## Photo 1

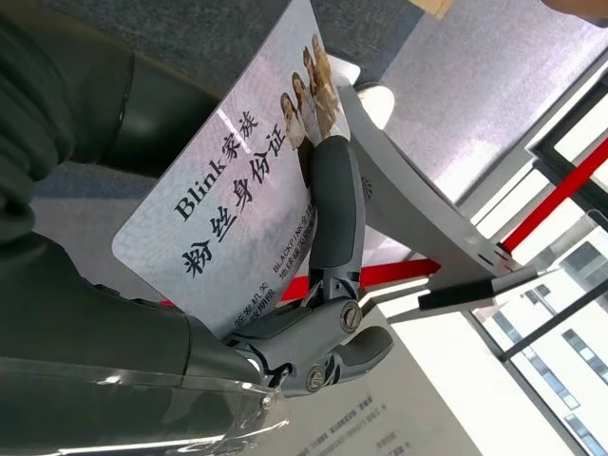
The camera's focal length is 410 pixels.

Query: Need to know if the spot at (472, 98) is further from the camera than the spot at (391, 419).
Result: No.
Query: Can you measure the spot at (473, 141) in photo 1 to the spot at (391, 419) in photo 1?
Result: 2.01 m.
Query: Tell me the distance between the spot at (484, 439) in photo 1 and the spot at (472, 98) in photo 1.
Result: 2.09 m.
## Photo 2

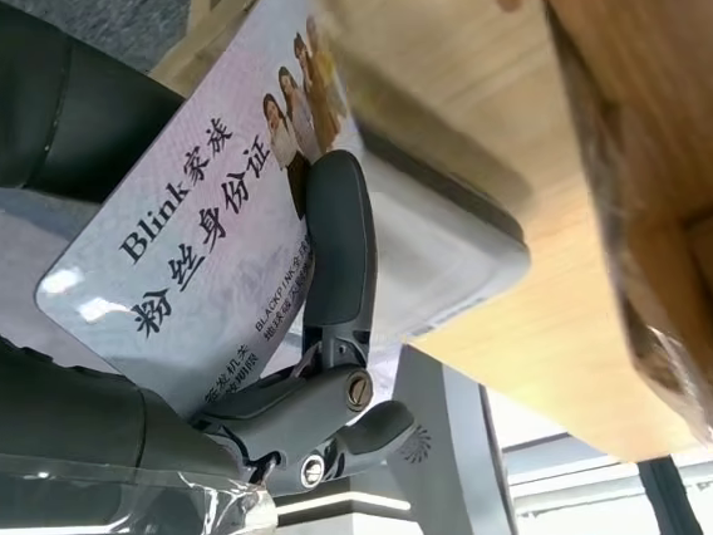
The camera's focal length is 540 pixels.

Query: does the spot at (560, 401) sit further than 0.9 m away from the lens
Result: No.
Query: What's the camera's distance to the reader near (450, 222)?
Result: 0.18 m.
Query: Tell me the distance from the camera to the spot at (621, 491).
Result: 3.45 m.
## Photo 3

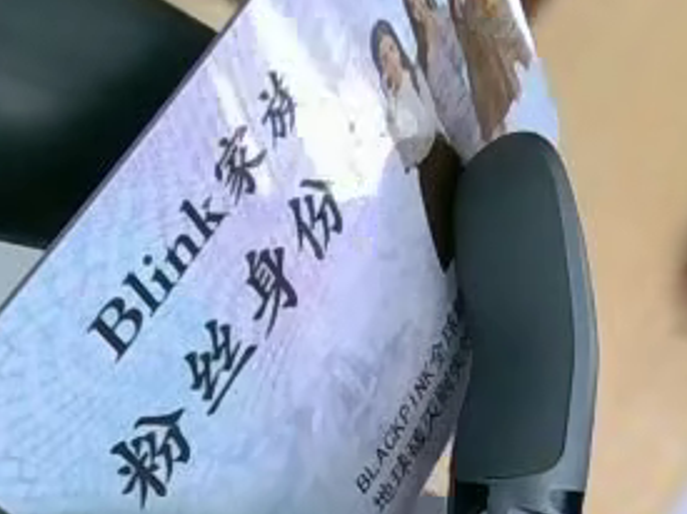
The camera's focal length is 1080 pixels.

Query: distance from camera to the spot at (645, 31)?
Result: 0.48 m.
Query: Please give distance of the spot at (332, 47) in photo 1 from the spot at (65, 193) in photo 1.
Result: 1.06 m.
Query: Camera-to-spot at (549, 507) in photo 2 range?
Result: 3.59 m.
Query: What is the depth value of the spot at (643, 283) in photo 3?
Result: 0.56 m.
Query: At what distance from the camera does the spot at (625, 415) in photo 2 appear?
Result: 0.45 m.
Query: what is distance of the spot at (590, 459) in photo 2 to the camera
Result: 3.20 m.
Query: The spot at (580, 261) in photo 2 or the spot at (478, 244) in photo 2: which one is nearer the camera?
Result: The spot at (478, 244) in photo 2.
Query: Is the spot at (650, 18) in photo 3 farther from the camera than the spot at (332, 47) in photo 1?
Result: No.
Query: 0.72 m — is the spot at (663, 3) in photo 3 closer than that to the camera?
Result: Yes.
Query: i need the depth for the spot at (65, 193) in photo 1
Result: 1.39 m.
